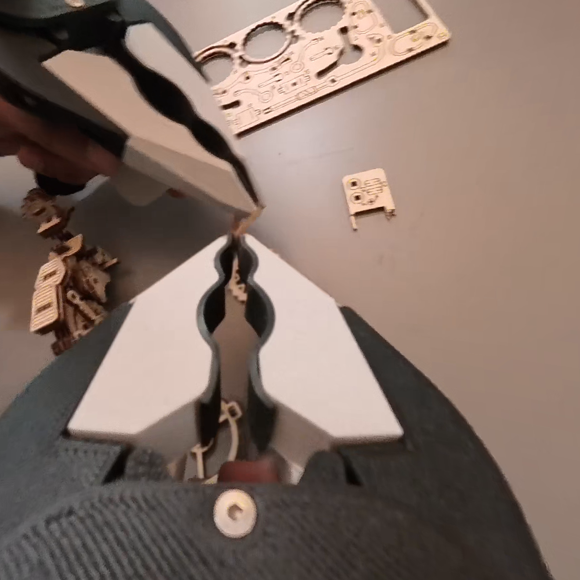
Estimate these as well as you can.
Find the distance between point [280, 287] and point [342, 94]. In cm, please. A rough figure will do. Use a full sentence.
The segment joining point [280, 287] and point [342, 94] has a length of 17 centimetres.
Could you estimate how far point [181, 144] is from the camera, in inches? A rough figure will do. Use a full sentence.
The distance between the lens and point [181, 144] is 5 inches.
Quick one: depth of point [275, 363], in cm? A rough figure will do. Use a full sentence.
Seen from the camera, point [275, 363] lies at a depth of 8 centimetres.
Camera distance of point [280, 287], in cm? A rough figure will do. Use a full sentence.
The camera is separated from point [280, 287] by 10 centimetres.
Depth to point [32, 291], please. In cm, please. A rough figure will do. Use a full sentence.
Along the camera's viewing axis, point [32, 291] is 22 centimetres out.
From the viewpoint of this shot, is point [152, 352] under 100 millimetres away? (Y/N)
Y
